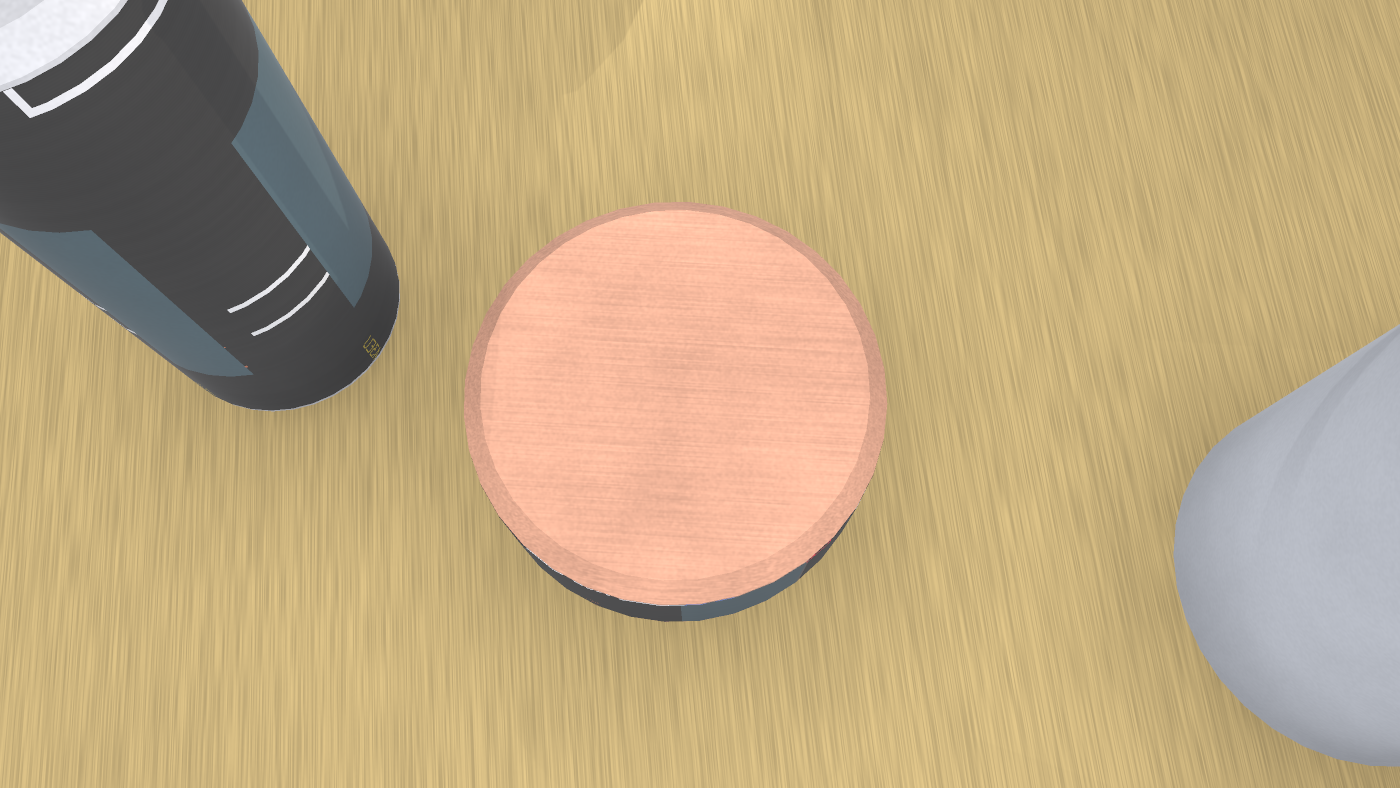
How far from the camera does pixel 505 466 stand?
22.3 centimetres

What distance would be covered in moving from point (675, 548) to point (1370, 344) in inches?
5.15

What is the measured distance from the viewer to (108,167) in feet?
0.53

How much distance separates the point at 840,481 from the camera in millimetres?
222

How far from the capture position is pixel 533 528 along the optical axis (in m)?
0.22

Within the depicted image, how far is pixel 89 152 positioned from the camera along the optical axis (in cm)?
15.6

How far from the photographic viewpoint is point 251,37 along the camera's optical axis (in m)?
0.18

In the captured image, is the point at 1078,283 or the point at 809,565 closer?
the point at 809,565

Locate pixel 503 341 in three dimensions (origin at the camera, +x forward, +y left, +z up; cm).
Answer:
(23.1, 3.9, 1.0)

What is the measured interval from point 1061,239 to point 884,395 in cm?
7.7

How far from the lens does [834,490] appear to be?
0.22 metres

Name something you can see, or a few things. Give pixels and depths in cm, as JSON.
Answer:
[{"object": "can", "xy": [675, 409], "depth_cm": 22.6}]

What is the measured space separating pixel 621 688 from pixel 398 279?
0.11m

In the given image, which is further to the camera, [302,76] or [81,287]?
[302,76]

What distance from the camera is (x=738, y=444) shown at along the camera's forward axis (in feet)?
0.74

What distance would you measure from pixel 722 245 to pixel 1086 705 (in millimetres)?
123

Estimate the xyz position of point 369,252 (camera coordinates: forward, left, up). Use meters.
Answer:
(0.242, 0.069, 0.030)
